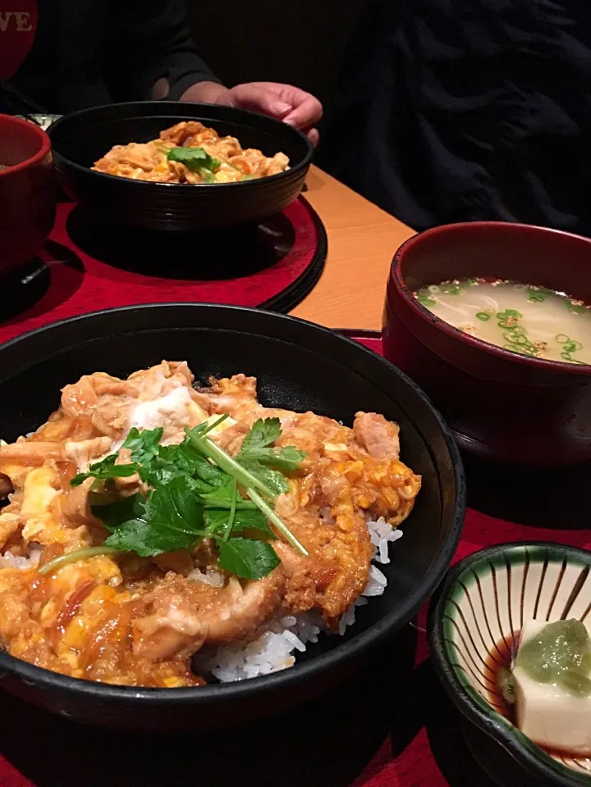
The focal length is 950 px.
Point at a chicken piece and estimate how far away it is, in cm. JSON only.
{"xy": [243, 608], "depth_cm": 32.2}
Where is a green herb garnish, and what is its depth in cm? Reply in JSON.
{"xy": [195, 499], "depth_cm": 33.6}
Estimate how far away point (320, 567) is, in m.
0.341
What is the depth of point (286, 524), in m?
0.351
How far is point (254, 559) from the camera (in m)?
0.329
